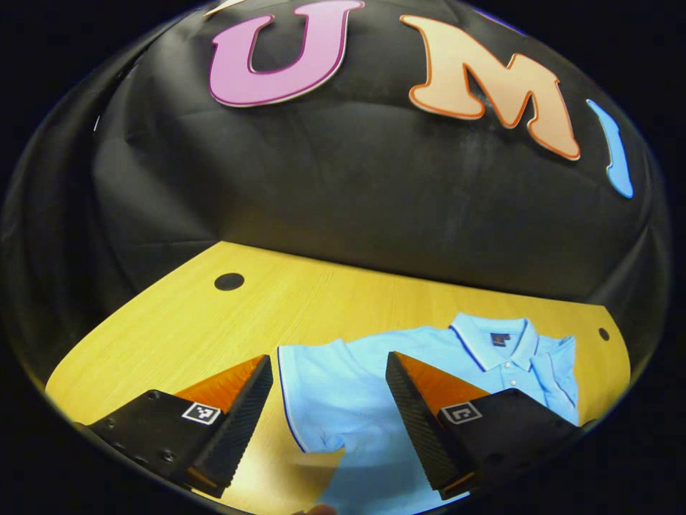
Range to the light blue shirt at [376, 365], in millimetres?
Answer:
I'd say 228 mm.
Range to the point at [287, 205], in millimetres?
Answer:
I'd say 364 mm.
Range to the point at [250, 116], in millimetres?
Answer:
I'd say 275 mm.
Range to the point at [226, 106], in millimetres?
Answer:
I'd say 264 mm.
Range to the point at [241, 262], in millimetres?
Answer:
I'd say 398 mm.
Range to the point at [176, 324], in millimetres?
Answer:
I'd say 243 mm.
